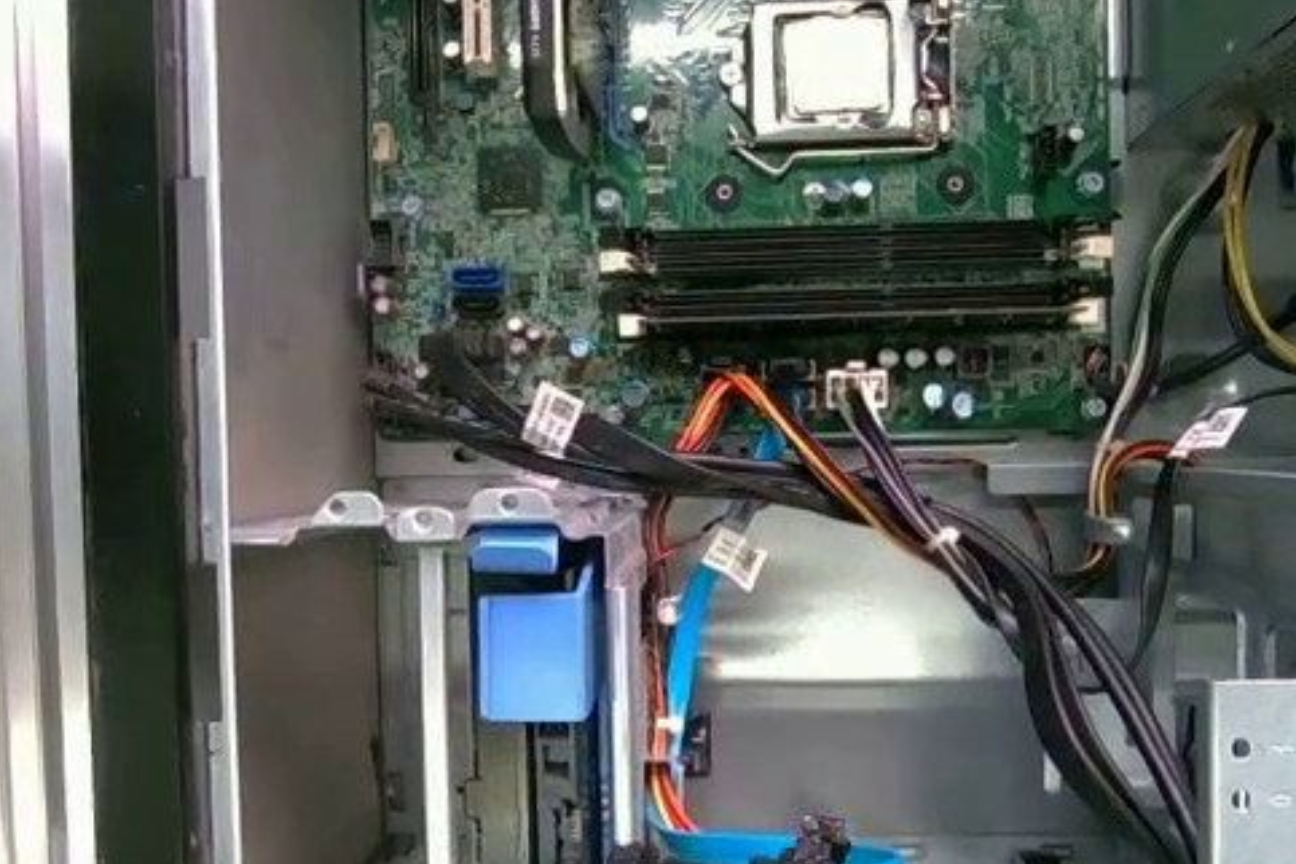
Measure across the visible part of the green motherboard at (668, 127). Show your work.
Real size ≈ 24.1 cm
Endpoints: (371, 127), (1106, 127)
Size in pixels = 1106 − 371 = 735 px
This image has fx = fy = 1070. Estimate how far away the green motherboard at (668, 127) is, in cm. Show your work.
Distance = focal length × real size ÷ size in pixels = 1070 × 24.1 ÷ 735 = 35.1 cm
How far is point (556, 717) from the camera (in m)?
0.217
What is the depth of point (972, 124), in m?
0.343
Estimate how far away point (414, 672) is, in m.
0.375
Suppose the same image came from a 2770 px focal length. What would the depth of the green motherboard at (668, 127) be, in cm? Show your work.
Distance = focal length × real size ÷ size in pixels = 2770 × 24.1 ÷ 735 = 90.8 cm
